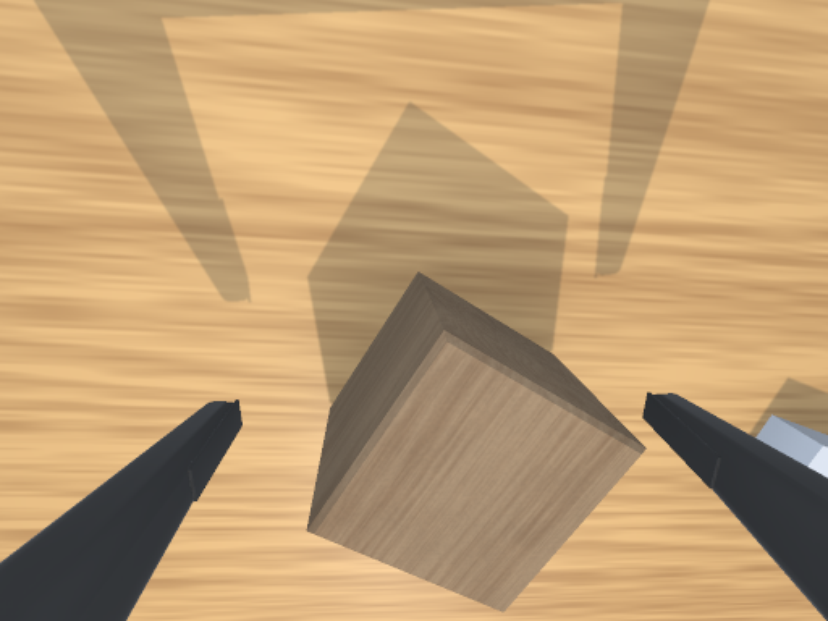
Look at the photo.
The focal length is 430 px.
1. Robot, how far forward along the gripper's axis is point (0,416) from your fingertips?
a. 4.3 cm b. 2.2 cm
b.
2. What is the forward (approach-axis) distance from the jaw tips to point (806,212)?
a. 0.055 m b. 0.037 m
b.
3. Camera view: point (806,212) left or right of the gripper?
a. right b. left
a.
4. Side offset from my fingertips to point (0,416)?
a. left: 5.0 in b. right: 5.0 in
a.
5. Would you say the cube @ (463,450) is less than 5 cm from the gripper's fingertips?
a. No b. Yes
b.
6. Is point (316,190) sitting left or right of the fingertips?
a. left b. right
a.
